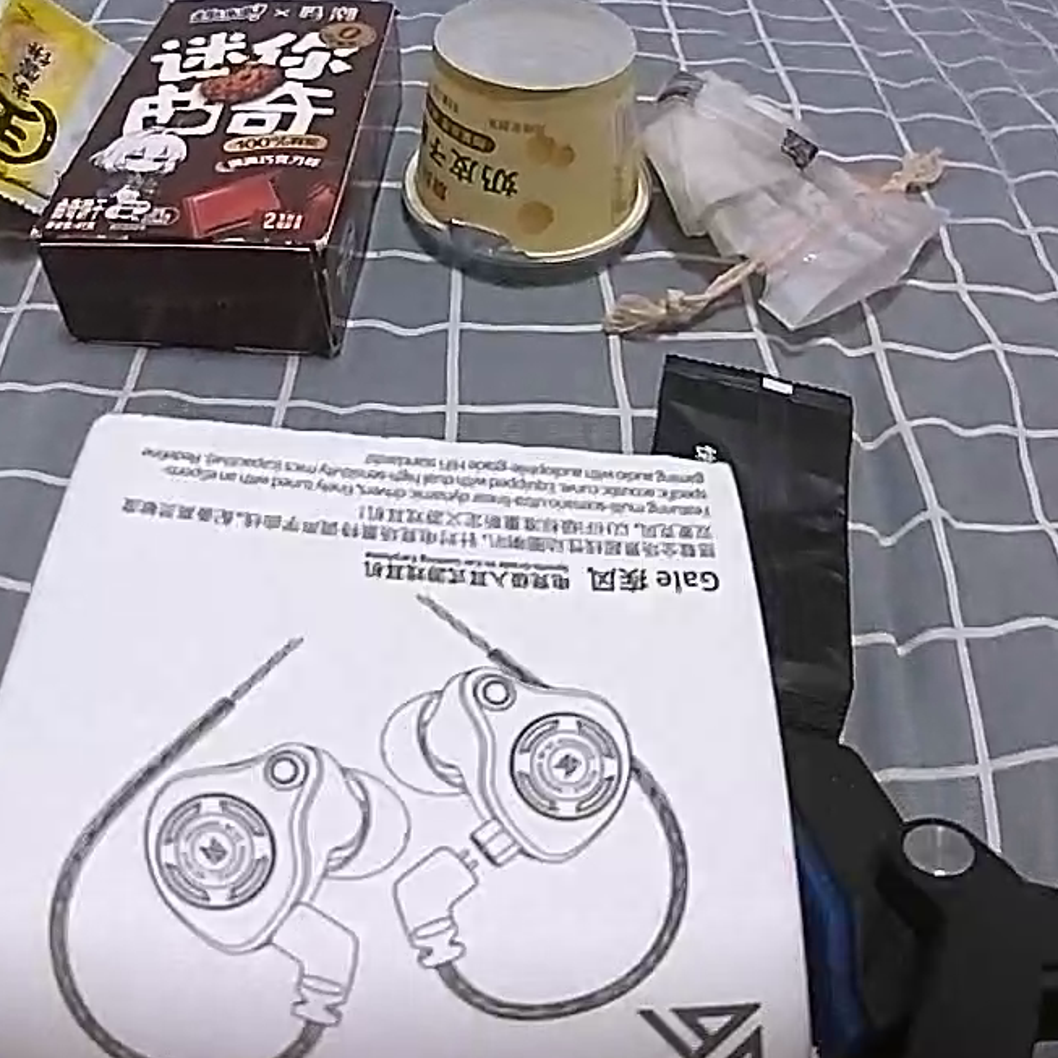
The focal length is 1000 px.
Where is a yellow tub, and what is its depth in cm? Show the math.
Pixel: (532, 138)
Edge pixels: (424, 110), (638, 144)
Apparent span = √((638 - 424)² + (144 - 110)²) = 217 px
Physical span ≈ 6.9 cm
Depth = focal length × physical span / apparent span = 1000 × 6.9 / 217 = 31.8 cm
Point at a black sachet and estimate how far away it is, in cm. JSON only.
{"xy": [759, 462], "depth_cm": 26.3}
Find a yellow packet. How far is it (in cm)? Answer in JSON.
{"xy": [21, 98], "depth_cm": 34.9}
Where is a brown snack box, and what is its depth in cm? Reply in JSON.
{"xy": [224, 170], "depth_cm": 29.3}
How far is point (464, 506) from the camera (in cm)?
9.6
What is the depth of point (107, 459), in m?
0.098
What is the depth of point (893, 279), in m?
0.312
